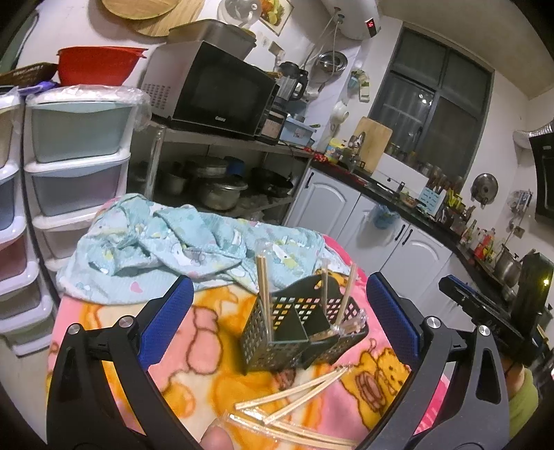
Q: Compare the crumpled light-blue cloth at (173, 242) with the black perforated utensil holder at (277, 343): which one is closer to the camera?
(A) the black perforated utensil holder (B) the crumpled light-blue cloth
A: A
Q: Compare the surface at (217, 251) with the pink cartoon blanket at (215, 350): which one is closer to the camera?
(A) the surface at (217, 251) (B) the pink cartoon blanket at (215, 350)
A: B
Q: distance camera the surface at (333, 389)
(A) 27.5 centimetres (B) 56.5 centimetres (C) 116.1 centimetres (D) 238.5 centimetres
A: A
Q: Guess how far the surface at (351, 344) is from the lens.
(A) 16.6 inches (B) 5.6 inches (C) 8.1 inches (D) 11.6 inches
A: D
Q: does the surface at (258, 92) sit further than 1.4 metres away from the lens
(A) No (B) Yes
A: A
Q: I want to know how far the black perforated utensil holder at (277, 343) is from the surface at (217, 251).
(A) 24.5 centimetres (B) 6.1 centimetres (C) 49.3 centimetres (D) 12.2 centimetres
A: A
